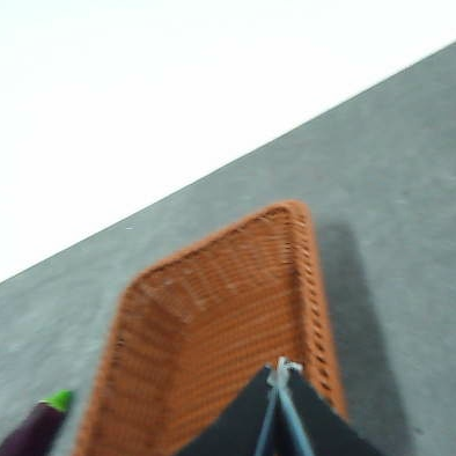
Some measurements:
To line the hand up with the eggplant seen at (21, 446), how far left or right, and how far up or down (metres)? Roughly is fine.

0.22 to the left and 0.22 down

fingertips to the basket seen at (217, 337), forward component along the approach axis only (metres)? Roughly is fine.

0.28

How far should you strafe to line up with the basket seen at (217, 337) (metres)? Roughly is fine.

0.06 to the left

What's the distance to the eggplant seen at (21, 446) from the camera position (metres)? Roughly is fine.

0.44

